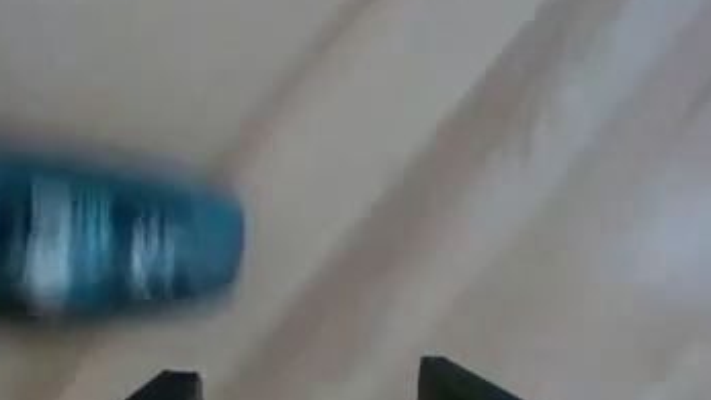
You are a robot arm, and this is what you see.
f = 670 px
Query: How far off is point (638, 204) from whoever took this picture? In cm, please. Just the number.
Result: 28
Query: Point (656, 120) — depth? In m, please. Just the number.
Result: 0.27
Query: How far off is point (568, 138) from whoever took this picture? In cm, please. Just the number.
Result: 26
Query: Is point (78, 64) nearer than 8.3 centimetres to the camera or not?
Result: no
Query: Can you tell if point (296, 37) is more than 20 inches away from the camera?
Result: no
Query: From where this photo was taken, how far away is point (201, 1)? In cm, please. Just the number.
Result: 20
